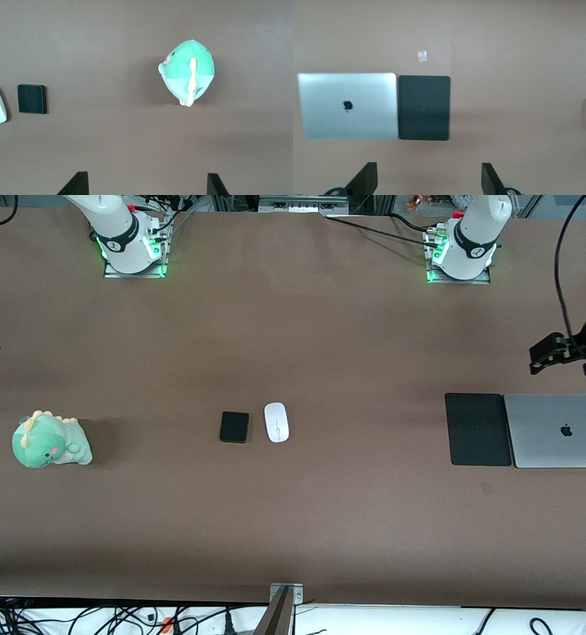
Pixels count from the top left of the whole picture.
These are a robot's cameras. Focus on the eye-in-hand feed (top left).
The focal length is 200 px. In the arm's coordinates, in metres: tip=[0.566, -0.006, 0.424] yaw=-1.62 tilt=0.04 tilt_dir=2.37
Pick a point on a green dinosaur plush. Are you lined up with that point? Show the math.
Green dinosaur plush: at (188, 71)
Where the gripper would land: (162, 103)
Offset right in the image ≈ 0.057 m
Offset up in the image ≈ 0.087 m
Image right, in the arm's axes = (cos(yaw), sin(yaw)) = (cos(-1.62), sin(-1.62)) = (-0.049, -0.999)
Image up, in the arm's axes = (-sin(yaw), cos(yaw)) = (0.999, -0.049)
Move = offset right * image right + offset up * image up = 0.057 * (-0.049, -0.999) + 0.087 * (0.999, -0.049) = (0.084, -0.061) m
New position = tip + move = (0.566, -0.006) + (0.084, -0.061) = (0.650, -0.067) m
Length of the move = sqrt(0.084^2 + (-0.061)^2) = 0.104 m
Lined up (within 0.02 m)? 0.104 >= 0.02, so no
